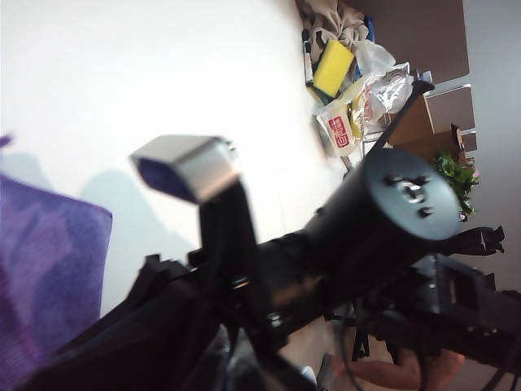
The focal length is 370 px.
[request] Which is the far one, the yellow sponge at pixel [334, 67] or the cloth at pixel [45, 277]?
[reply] The yellow sponge.
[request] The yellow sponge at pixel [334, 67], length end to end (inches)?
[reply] 4.3 inches.
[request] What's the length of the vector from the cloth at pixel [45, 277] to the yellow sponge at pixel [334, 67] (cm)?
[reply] 73.5 centimeters.
